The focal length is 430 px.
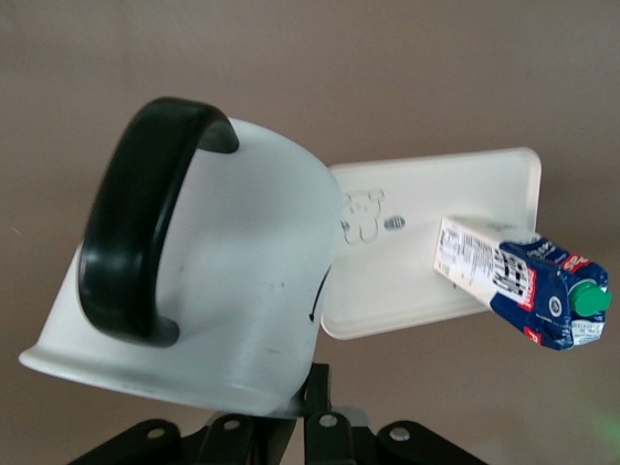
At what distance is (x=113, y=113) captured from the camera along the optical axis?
0.414 m

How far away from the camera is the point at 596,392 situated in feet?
2.301

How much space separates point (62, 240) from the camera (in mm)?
434

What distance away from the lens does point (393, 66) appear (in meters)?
0.467

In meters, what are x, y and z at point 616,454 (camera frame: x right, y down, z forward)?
(0.562, 0.408, 0.763)

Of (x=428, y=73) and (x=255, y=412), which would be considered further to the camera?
(x=428, y=73)

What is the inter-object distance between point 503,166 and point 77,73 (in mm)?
484

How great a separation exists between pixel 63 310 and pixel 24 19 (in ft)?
1.240

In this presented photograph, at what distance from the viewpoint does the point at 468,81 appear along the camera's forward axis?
493 millimetres

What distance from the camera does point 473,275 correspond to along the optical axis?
19.13 inches

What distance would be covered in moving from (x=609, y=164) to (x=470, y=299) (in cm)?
27.4

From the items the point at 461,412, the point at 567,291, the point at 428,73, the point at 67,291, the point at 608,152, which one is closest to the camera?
the point at 67,291

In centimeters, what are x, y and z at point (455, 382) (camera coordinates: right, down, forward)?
(21.3, 21.9, 61.7)

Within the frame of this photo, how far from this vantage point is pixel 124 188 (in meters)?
0.088

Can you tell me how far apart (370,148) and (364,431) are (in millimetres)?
400

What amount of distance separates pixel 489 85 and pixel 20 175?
0.510 metres

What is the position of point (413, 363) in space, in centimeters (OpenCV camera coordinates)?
(14.4, 18.2, 58.8)

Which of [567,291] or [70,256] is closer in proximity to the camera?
[567,291]

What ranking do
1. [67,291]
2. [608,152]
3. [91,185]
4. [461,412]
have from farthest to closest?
[461,412] → [608,152] → [91,185] → [67,291]

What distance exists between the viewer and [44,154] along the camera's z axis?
40.9 centimetres

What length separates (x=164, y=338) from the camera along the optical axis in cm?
11.0

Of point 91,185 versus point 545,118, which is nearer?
point 91,185
